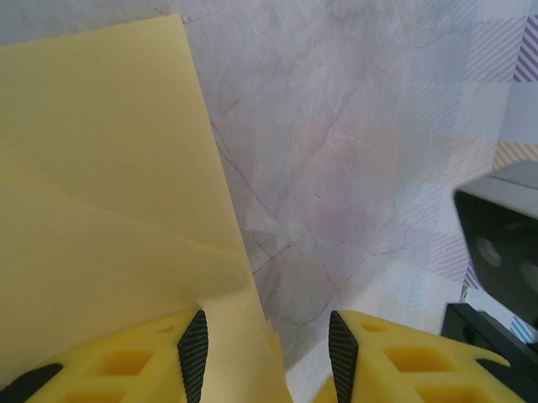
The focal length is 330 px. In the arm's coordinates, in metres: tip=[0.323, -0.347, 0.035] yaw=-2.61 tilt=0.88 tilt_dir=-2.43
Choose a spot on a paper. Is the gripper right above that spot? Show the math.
Paper: pixel (109, 168)
Where the gripper would land: (229, 306)
Error right in the image ~ -0.029 m
Error up in the image ~ 0.049 m
Image right, in the arm's axes = (cos(yaw), sin(yaw)) = (cos(-2.61), sin(-2.61)) = (-0.862, -0.507)
Image up, in the arm's axes = (-sin(yaw), cos(yaw)) = (0.507, -0.862)
Move = error right * image right + error up * image up = -0.029 * (-0.862, -0.507) + 0.049 * (0.507, -0.862) = (0.050, -0.028) m
Target = tip + move = (0.323, -0.347) + (0.050, -0.028) = (0.373, -0.375) m
Length of the move = sqrt(0.050**2 + (-0.028)**2) = 0.057 m
Lined up (within 0.02 m)? 0.057 >= 0.02, so no
